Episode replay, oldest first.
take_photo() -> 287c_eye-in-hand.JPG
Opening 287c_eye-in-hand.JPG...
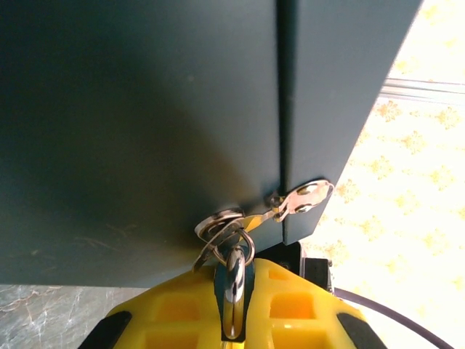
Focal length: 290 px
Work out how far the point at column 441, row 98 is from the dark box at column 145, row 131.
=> about 796 mm
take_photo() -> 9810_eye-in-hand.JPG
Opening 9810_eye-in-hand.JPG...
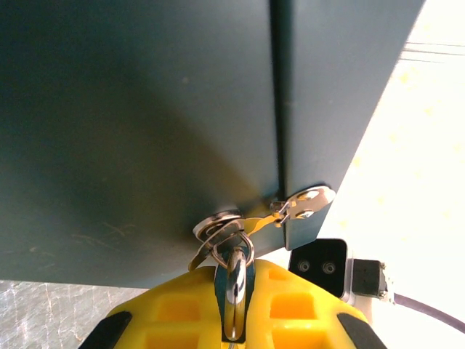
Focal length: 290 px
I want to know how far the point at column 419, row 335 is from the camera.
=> about 545 mm
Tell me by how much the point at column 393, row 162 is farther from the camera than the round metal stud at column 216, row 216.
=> about 538 mm
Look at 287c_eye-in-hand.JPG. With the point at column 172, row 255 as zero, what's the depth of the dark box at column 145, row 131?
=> about -45 mm
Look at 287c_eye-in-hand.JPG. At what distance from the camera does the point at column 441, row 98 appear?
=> about 643 mm
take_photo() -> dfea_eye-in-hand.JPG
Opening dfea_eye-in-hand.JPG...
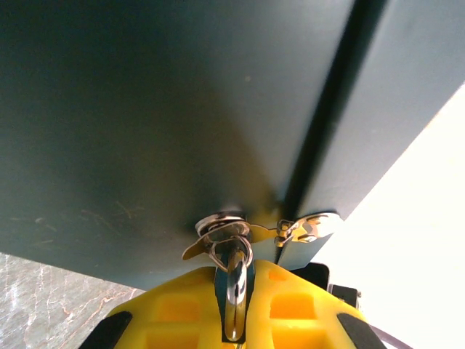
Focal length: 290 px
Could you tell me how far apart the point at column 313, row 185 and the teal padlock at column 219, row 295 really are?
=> about 38 mm
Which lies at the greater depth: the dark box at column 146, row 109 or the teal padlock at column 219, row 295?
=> the teal padlock
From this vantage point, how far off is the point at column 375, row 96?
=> about 56 mm
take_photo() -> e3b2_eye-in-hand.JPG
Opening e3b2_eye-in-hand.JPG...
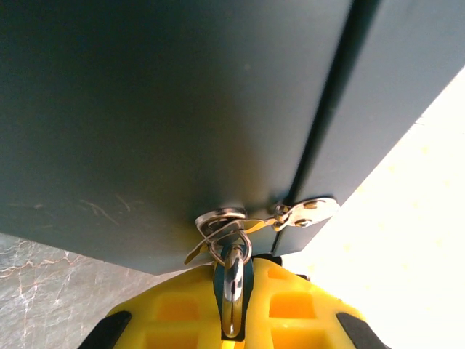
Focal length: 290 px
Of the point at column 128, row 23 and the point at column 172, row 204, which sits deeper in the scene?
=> the point at column 172, row 204
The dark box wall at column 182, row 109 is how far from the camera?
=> about 43 mm
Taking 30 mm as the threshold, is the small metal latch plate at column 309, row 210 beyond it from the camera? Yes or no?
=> yes
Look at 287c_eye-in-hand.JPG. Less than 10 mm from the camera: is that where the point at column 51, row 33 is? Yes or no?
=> no
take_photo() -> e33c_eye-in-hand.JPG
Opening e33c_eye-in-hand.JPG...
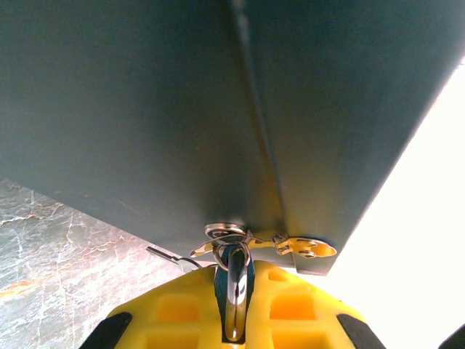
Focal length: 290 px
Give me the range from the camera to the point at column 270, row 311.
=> about 68 mm
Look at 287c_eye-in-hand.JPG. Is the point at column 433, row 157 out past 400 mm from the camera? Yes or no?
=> yes
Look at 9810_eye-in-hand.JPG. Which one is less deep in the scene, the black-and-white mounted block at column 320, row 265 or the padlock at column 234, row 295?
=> the padlock
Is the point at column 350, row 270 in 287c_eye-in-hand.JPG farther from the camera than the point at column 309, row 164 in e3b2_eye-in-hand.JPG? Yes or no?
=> yes
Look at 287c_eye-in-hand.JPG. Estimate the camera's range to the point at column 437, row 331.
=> about 554 mm
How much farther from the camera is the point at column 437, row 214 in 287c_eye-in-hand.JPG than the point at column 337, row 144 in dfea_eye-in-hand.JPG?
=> 537 mm
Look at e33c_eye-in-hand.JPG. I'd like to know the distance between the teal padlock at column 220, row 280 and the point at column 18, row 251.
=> about 88 mm
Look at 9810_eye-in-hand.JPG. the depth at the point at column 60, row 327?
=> about 179 mm
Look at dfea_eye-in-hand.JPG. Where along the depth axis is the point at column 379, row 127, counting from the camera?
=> about 64 mm
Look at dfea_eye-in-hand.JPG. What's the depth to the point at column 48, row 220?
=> about 73 mm
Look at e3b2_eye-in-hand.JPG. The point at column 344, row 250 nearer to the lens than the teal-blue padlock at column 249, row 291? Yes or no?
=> no
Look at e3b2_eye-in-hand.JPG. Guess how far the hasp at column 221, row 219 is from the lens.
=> about 72 mm
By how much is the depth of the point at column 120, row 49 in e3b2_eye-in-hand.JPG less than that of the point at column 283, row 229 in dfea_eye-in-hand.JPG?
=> 64 mm
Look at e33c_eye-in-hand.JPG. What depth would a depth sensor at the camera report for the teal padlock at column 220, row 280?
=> about 78 mm
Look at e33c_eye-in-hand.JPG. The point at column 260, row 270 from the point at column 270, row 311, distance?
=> about 16 mm
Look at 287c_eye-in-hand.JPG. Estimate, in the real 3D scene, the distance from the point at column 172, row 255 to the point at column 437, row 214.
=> about 693 mm
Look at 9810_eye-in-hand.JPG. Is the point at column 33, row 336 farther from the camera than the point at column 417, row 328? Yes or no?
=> no
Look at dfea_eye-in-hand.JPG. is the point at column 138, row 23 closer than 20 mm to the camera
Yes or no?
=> no
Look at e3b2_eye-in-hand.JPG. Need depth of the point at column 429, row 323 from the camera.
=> about 574 mm
